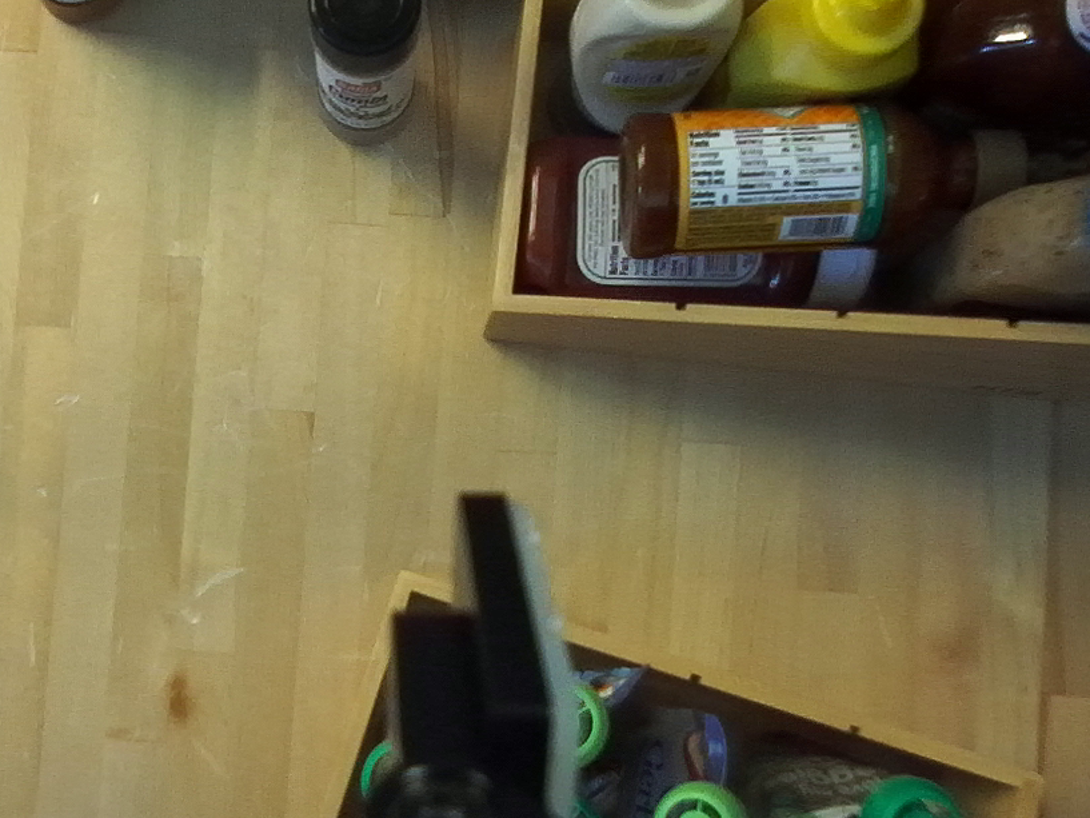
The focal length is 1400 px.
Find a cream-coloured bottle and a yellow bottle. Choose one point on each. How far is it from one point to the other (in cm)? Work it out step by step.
Cream-coloured bottle: at (654, 26), depth ~ 50.5 cm
Yellow bottle: at (823, 46), depth ~ 51.1 cm
Gap in the image plane ~ 6.3 cm
Depth gap = 51.1 - 50.5 = 0.6 cm
Straight-line distance = sqrt(gap in the image plane**2 + depth gap**2) = sqrt(6.3**2 + 0.6**2) = 6.3 cm
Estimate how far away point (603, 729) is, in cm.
52.8
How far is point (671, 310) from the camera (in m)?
0.563
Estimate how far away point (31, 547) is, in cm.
64.0
